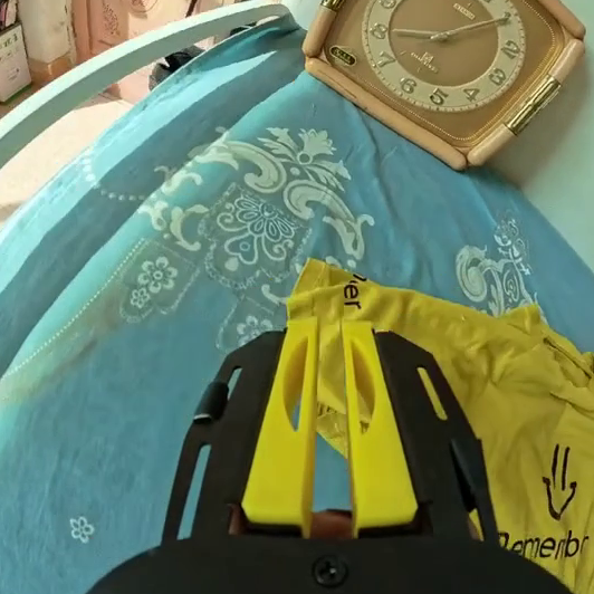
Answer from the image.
Estimate the distance that separates the point at (162, 504) and the point at (501, 224). (in inches) Digits only.
33
Is the point at (154, 220) nearer the camera than the point at (501, 224) is?
Yes
What's the depth to the point at (538, 246), in inches? Digits only.
26
which is nearer, the point at (162, 504) or the point at (152, 201)
point at (162, 504)
40 in: is the point at (379, 149) farther than that from the camera?
No
camera to the point at (331, 124) distance pls
(in inches) Digits only.
23
